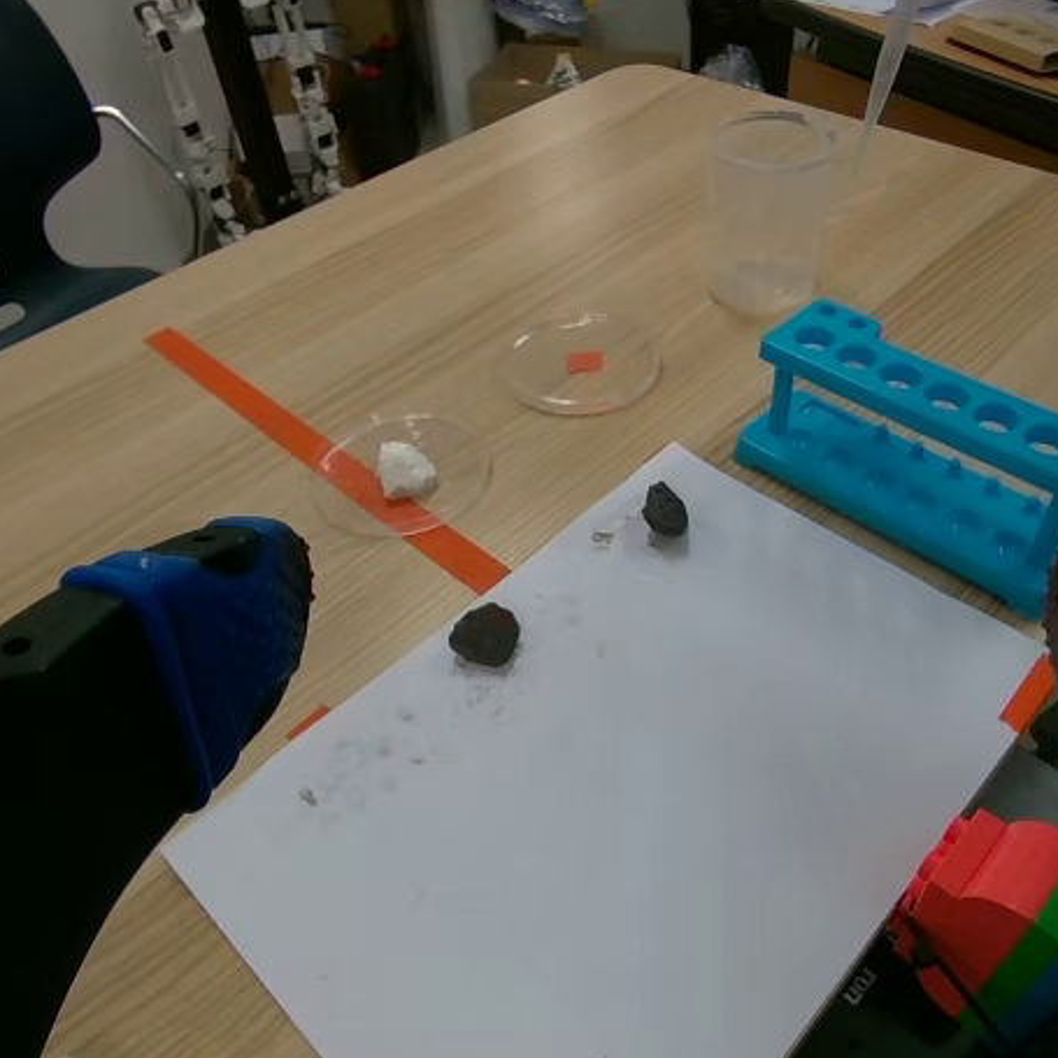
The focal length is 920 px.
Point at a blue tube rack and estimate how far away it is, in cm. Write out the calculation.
Position in the image: (994, 533)
Opposite edges: (877, 530), (953, 373)
Span in the image = sqrt((953 - 877)**2 + (530 - 373)**2) = 174 px
True span ~ 7.5 cm
Distance = focal length * true span / span in the image = 920 * 7.5 / 174 = 39.7 cm
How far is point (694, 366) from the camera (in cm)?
52.2
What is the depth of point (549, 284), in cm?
58.9
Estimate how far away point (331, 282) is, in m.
0.602
